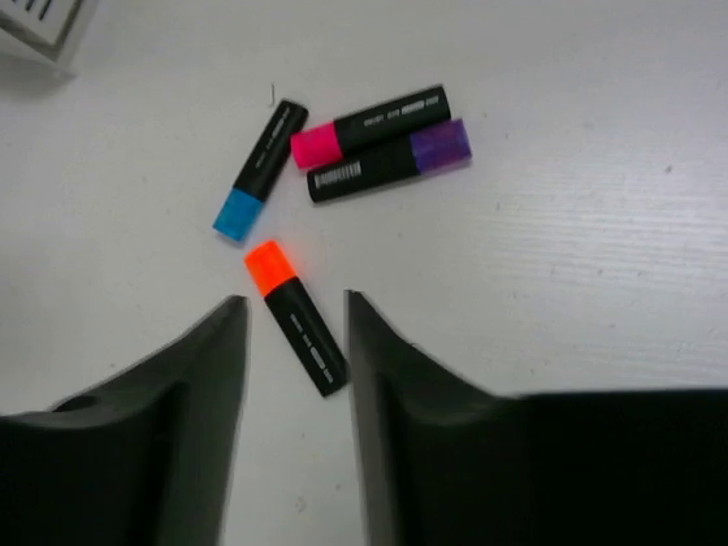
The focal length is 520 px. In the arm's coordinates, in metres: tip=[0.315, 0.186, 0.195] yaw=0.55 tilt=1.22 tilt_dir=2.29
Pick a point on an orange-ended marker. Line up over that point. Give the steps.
Orange-ended marker: pixel (281, 289)
Spot straight below the gripper: (427, 352)
Gap right in the image ~ -0.085 m
Gap up in the image ~ 0.041 m
Image right, in the arm's axes = (cos(yaw), sin(yaw)) = (cos(0.55), sin(0.55)) = (0.853, 0.523)
Image up, in the arm's axes = (-sin(yaw), cos(yaw)) = (-0.523, 0.853)
Move = gap right * image right + gap up * image up = -0.085 * (0.853, 0.523) + 0.041 * (-0.523, 0.853) = (-0.094, -0.009) m
Target = tip + move = (0.315, 0.186) + (-0.094, -0.009) = (0.221, 0.177) m
Length of the move = sqrt((-0.094)**2 + (-0.009)**2) = 0.094 m
Already lined up (within 0.02 m)? 0.094 >= 0.02, so no
